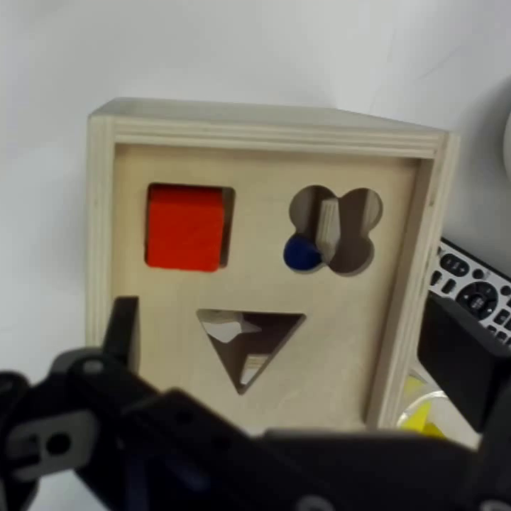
How far apart are the orange block @ (186, 231) and the wooden toy box @ (261, 283) in real space, point to point (cm)?
4.3 cm
What's the orange block @ (186, 231)'s width (cm)?
3.1 cm
